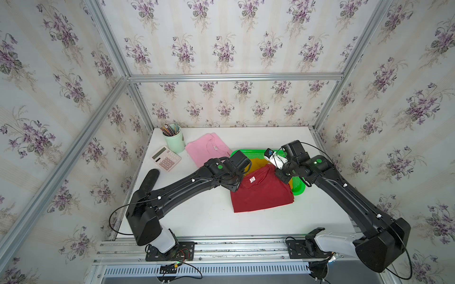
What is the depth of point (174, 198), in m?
0.450
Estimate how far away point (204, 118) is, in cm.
122.9
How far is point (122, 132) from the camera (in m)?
0.949
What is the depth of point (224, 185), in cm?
70.0
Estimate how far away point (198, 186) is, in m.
0.485
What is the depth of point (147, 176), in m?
0.959
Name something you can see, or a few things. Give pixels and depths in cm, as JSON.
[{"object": "coloured pencils bunch", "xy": [167, 130], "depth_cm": 102.5}]
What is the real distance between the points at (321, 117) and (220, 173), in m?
0.972
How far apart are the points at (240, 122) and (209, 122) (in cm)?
22.8
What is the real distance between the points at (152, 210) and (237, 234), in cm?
51.4
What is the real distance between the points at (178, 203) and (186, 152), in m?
0.645
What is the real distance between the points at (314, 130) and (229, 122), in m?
0.617
